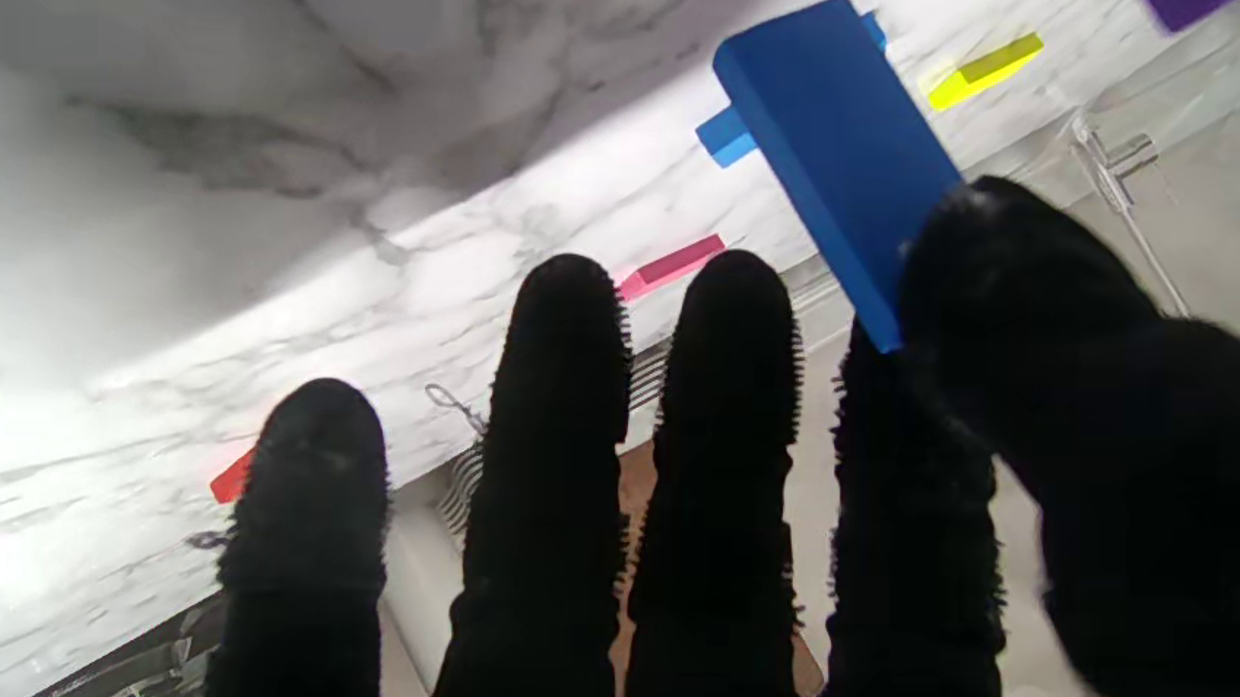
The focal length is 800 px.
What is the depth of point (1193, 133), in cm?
87.1
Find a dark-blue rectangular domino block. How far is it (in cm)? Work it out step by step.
Pixel: (839, 162)
Endpoints: (794, 206), (928, 123)
Apparent size = sqrt((928 - 794)**2 + (206 - 123)**2) = 158 px
Actual size ~ 1.9 cm
Distance = focal length * actual size / apparent size = 800 * 1.9 / 158 = 9.6 cm
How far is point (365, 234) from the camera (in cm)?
12.7
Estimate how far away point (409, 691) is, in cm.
58.2
